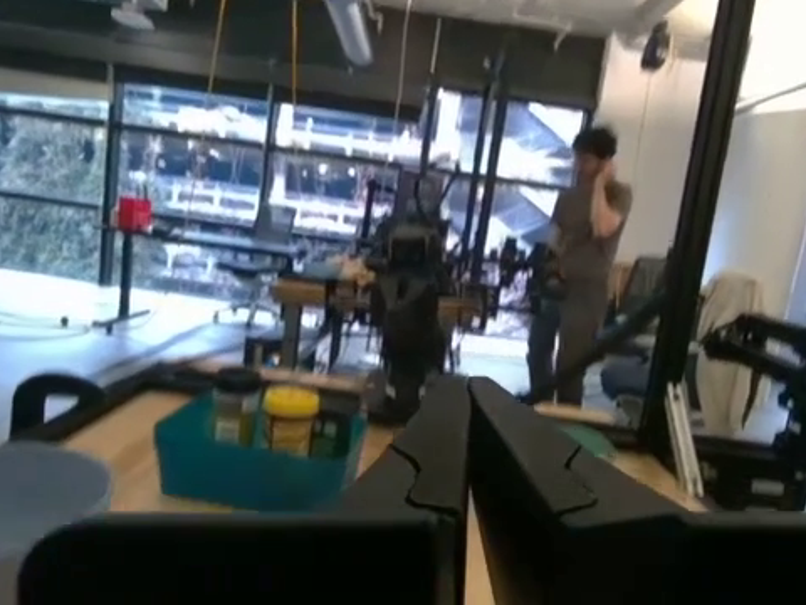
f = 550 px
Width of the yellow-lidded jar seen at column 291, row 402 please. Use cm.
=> ~4 cm
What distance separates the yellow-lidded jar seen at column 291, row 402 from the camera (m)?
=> ~0.48 m
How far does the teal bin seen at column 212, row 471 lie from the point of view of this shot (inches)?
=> ~19 in
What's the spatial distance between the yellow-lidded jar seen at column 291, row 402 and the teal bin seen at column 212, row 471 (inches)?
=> ~4 in
